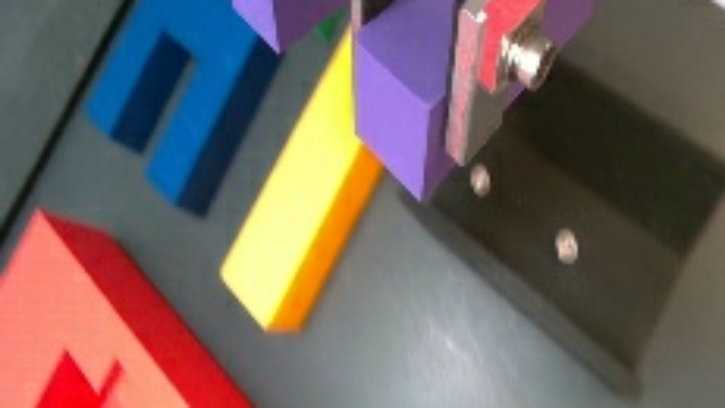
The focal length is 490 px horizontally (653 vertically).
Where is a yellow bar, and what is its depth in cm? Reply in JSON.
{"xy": [306, 214], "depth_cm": 26.1}
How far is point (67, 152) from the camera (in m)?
0.37
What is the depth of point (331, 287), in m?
0.29
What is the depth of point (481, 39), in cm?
11.4
